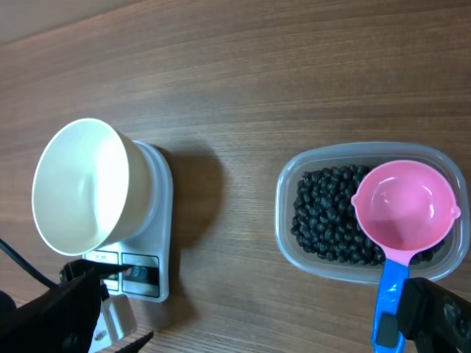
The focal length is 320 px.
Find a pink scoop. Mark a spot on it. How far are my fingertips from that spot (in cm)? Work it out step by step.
Where the fingertips would meet: pixel (254, 292), depth ~ 9.5 cm
Pink scoop: pixel (402, 200), depth ~ 26.5 cm
Ahead = object depth - fingertip depth = 26.5 - 9.5 = 17.0 cm
Right of the fingertips ~ 12.4 cm
Down from the fingertips ~ -1.4 cm
Straight-line distance = sqrt(ahead**2 + right**2 + down**2) = sqrt(17.0**2 + 12.4**2 + (-1.4)**2) = 21.1 cm
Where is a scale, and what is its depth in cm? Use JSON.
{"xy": [141, 251], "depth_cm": 42.8}
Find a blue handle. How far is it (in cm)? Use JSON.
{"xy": [396, 271], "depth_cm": 25.1}
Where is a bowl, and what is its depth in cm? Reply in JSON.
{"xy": [370, 153], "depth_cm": 28.2}
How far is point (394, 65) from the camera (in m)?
0.353
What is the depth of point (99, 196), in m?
0.455
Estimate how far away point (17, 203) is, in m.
0.589
